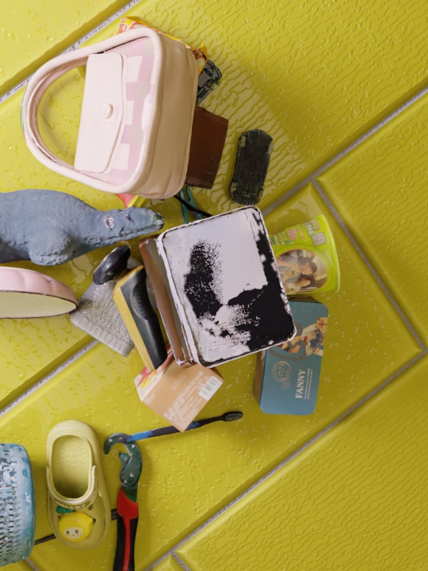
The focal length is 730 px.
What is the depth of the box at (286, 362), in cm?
106.0
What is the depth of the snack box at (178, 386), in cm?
101.4
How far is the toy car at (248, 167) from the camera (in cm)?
101.2
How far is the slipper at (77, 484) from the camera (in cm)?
101.5
